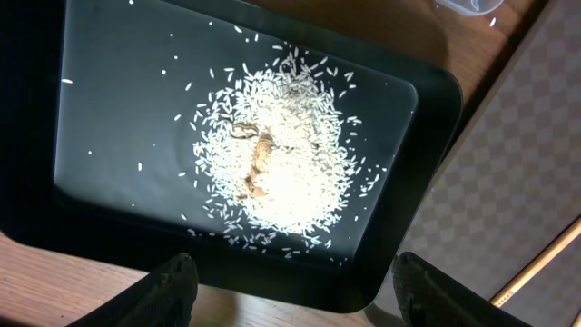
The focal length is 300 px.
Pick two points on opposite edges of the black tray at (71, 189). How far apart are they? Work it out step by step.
True size ~ 27.2 cm
Edge pixels: (11, 95), (424, 188)
Apparent size = sqrt((424 - 11)**2 + (188 - 95)**2) = 423 px
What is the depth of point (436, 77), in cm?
18.2
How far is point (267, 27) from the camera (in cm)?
19.0
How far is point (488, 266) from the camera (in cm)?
26.2
